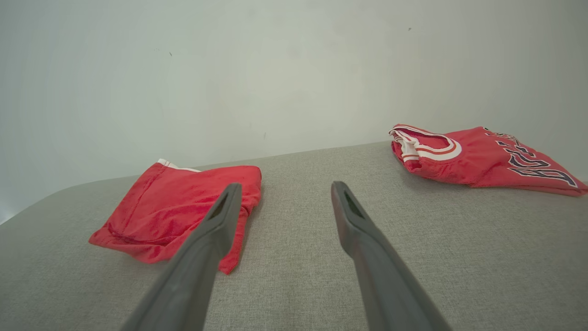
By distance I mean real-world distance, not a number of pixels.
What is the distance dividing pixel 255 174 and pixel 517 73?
0.67 m

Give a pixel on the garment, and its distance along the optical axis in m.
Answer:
[179, 207], 0.252 m

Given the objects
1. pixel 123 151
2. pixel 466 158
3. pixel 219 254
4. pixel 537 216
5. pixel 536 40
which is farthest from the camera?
pixel 123 151

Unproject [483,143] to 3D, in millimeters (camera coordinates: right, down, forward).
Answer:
(265, -55, 311)

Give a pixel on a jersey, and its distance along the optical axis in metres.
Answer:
(478, 156), 0.288 metres

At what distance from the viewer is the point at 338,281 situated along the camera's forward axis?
0.679ft

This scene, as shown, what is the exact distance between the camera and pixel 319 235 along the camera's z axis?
256mm

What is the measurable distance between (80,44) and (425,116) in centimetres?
92.4

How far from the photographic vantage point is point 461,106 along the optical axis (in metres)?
0.57

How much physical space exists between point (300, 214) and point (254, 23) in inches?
18.94

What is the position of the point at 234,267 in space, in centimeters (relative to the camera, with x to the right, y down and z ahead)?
(-6.3, 8.9, 23.6)

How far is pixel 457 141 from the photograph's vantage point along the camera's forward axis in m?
0.32

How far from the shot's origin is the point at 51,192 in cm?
79.0

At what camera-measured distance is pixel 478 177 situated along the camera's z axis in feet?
0.91

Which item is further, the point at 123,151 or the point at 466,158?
the point at 123,151

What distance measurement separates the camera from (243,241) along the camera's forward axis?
26.4 cm

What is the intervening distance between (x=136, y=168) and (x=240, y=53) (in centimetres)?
49.7

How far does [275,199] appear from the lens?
0.33 metres
